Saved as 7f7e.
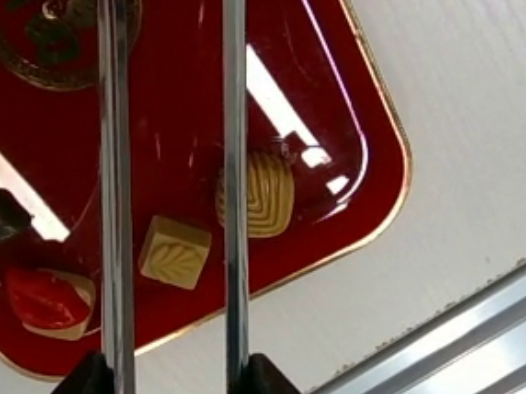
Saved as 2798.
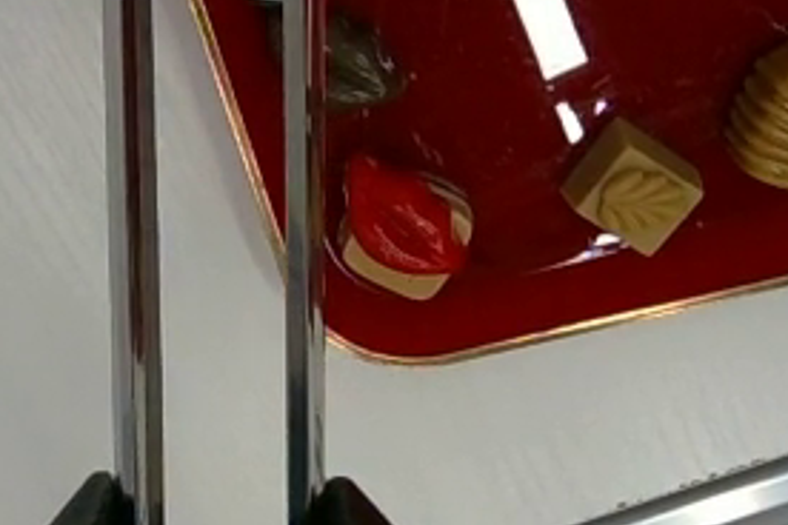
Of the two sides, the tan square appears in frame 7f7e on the left.
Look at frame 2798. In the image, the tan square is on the right.
